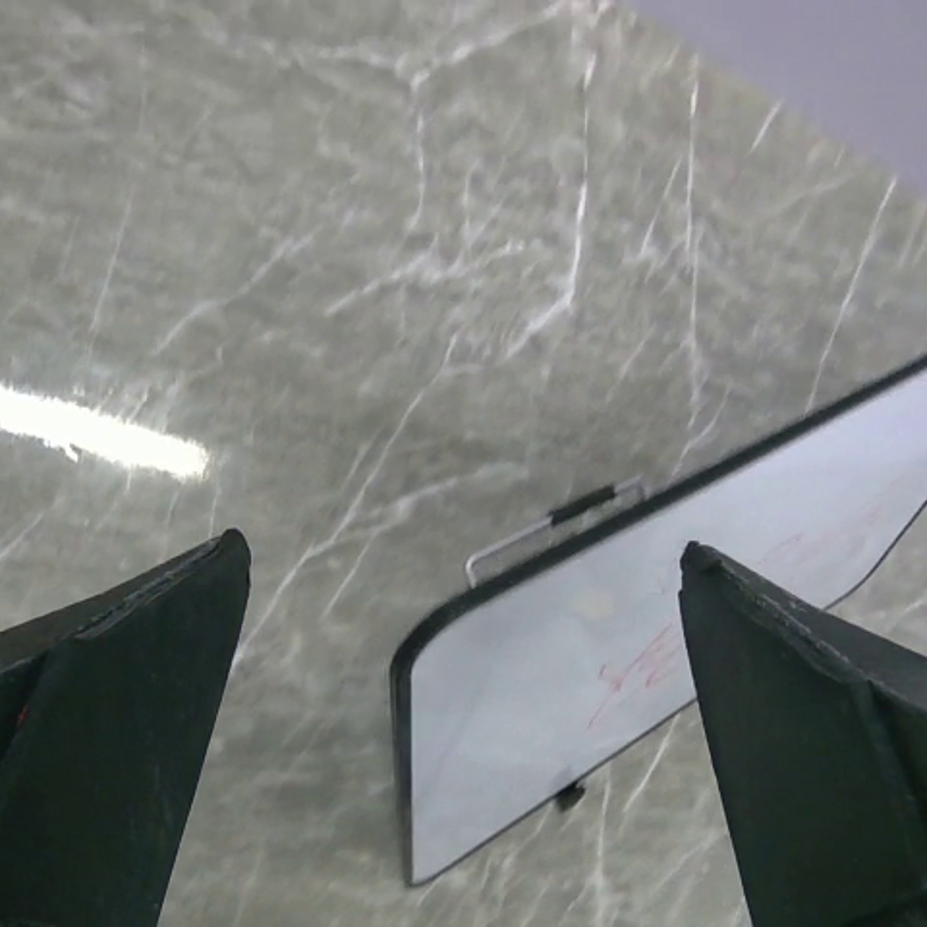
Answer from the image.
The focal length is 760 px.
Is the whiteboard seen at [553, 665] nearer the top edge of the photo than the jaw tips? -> No
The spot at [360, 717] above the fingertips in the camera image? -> No
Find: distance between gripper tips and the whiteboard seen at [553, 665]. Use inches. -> Around 6.5 inches
